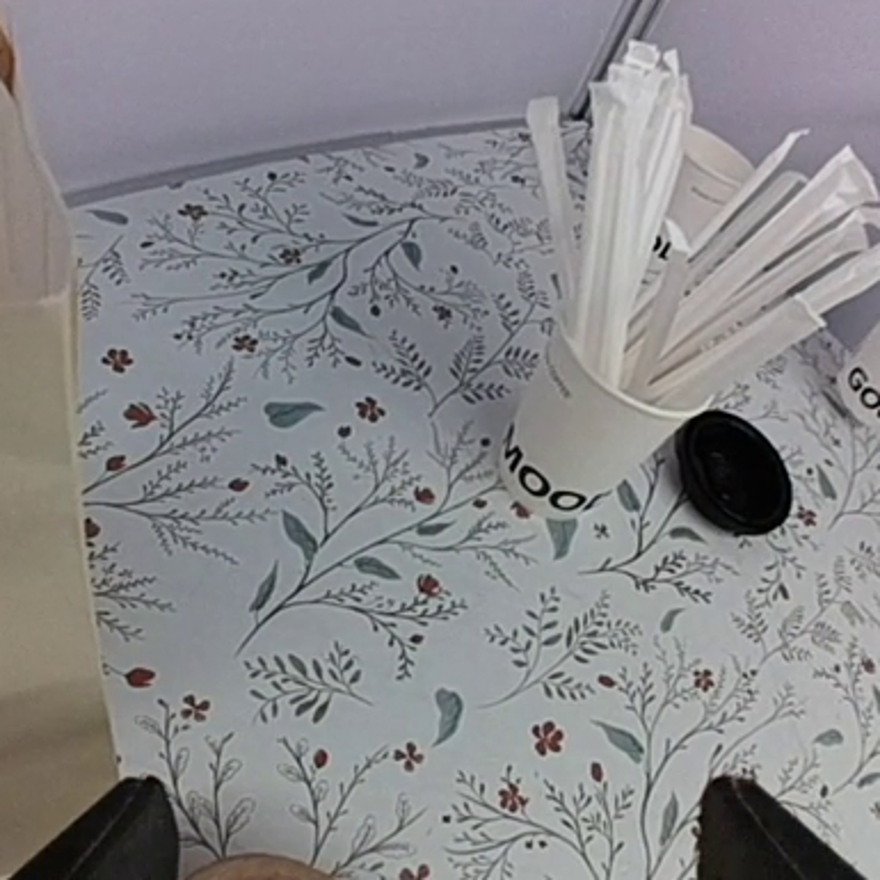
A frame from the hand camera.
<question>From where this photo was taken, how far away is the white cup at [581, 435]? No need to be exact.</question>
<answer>I'd say 14 in.</answer>
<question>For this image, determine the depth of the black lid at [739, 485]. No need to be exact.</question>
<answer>Maybe 19 in.</answer>
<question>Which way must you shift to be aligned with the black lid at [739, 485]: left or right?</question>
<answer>Right.</answer>
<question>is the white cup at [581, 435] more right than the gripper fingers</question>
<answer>Yes.</answer>
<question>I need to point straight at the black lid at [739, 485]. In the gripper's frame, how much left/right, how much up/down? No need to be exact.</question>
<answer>The alignment correction needed for the black lid at [739, 485] in gripper coordinates is 8 in right and 6 in down.</answer>
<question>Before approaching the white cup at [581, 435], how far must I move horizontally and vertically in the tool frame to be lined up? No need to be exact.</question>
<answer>The gripper should go 3 in right and 3 in down.</answer>
